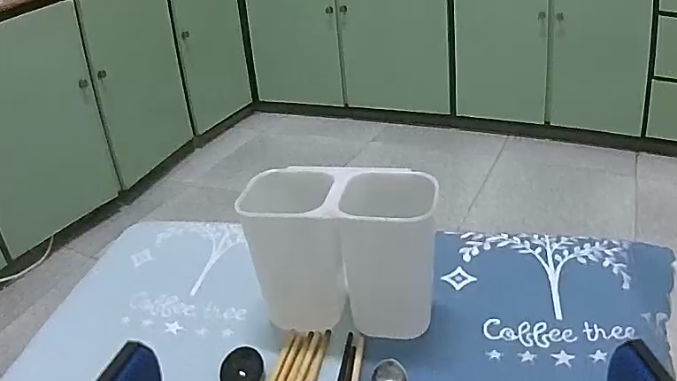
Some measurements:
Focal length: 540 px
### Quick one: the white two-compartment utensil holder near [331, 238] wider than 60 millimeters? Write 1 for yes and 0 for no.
1

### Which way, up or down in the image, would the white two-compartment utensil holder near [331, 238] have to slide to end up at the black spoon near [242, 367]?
down

